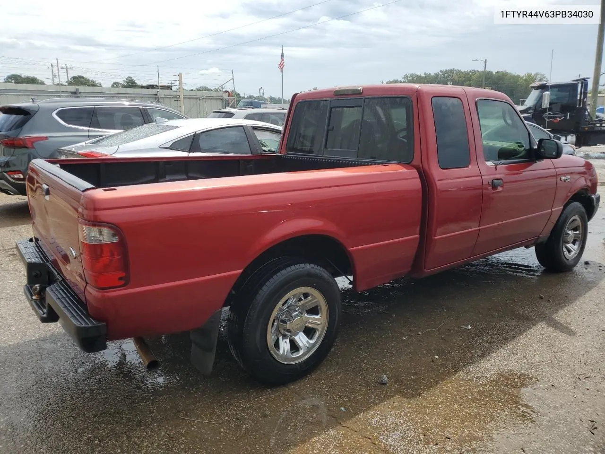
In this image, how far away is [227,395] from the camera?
3080mm

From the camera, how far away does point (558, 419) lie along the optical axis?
9.45 ft

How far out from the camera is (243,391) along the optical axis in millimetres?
3115

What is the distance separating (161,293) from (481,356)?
2.47m

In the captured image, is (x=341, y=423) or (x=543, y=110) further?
(x=543, y=110)

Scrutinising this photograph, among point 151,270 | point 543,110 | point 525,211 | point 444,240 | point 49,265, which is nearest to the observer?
point 151,270

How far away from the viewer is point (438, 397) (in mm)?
3078

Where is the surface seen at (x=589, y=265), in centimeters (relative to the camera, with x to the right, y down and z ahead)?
(350, 47, 582)

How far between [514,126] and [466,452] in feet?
10.6

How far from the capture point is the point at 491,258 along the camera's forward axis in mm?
6113

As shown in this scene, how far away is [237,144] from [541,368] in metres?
4.97

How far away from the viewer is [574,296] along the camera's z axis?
4820 millimetres

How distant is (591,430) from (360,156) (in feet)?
8.30

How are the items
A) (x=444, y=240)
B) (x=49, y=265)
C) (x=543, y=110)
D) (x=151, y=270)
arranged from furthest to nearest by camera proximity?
(x=543, y=110) → (x=444, y=240) → (x=49, y=265) → (x=151, y=270)

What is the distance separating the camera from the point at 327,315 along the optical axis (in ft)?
10.8

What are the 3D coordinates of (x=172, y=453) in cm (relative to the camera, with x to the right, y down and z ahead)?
(-69, 121, 254)

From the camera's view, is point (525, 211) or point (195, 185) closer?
point (195, 185)

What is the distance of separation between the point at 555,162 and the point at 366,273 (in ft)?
9.04

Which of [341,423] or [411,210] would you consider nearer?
[341,423]

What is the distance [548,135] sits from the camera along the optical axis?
11.1 metres

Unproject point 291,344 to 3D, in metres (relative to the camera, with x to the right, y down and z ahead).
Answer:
(-0.08, 0.80, 3.24)

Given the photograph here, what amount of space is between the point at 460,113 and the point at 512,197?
971 mm

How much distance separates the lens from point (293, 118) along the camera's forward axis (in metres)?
4.88
